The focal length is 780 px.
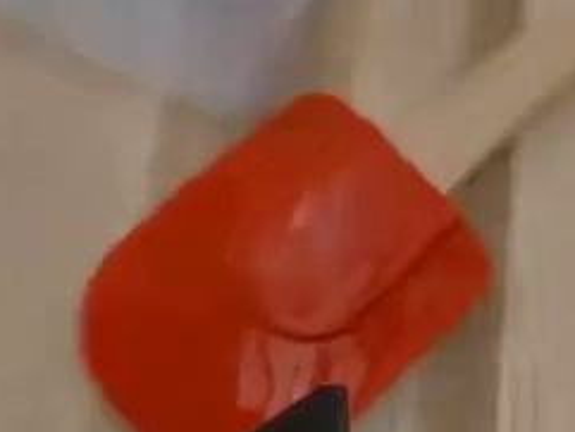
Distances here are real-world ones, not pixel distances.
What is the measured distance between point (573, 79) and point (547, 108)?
1.3cm

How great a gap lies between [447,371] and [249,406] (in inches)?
1.89

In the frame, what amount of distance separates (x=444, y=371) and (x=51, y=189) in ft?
0.32

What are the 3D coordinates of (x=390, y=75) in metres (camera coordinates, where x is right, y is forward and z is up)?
(0.027, 0.204, 0.036)

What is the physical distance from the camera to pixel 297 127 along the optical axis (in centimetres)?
18.6

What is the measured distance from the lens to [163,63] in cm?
19.6

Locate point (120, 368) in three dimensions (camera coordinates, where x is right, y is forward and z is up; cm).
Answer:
(-3.3, 16.2, -3.1)

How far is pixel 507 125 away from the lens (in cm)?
20.3

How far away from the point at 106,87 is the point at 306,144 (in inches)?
1.90

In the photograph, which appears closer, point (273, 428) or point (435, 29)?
point (273, 428)

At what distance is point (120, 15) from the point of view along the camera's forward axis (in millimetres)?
199

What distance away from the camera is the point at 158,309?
0.17m

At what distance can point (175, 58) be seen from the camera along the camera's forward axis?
197mm

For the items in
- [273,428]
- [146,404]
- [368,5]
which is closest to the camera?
[273,428]

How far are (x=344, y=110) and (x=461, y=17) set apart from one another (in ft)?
0.17

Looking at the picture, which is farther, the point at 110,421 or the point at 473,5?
the point at 473,5

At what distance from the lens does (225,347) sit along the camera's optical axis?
163mm

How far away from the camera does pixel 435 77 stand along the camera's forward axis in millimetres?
206

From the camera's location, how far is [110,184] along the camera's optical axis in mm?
183

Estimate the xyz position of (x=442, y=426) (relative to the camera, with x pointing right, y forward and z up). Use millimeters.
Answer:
(36, 171, -48)

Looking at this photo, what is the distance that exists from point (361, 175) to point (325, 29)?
4.7 cm

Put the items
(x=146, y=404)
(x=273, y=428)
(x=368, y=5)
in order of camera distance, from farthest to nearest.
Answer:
(x=368, y=5) → (x=146, y=404) → (x=273, y=428)
